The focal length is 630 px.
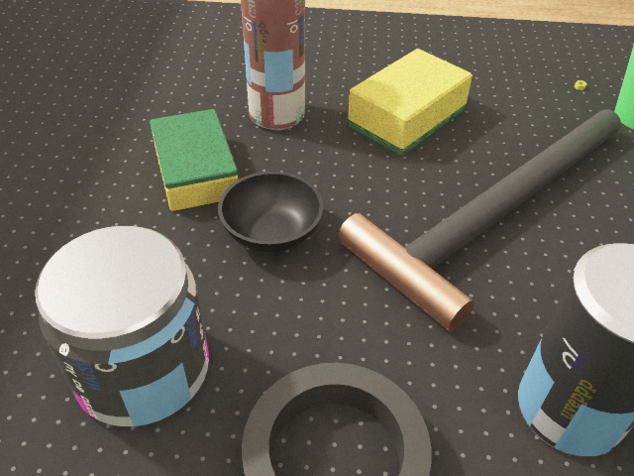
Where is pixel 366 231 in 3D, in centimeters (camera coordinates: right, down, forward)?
(3.6, -0.5, 46.7)

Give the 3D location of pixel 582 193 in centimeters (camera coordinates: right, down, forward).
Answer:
(22.7, -3.8, 53.8)

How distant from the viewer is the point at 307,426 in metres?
0.388

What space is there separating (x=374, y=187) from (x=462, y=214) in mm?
87

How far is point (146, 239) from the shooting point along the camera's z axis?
364mm

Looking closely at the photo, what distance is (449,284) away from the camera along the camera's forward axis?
43.6 centimetres

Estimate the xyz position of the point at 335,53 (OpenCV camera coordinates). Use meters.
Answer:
(0.020, -0.201, 0.688)

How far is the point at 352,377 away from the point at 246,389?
0.071 meters

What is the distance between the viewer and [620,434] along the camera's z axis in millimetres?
358

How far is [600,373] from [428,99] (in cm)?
31.2

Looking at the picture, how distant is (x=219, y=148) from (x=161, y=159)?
47mm

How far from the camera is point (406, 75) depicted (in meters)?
0.586

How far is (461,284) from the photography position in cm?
46.8

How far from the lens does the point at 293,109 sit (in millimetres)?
577

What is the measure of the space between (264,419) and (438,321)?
0.462 feet

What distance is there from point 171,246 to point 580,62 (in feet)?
1.726

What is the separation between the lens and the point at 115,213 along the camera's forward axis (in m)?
0.512

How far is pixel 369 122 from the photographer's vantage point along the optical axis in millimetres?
574
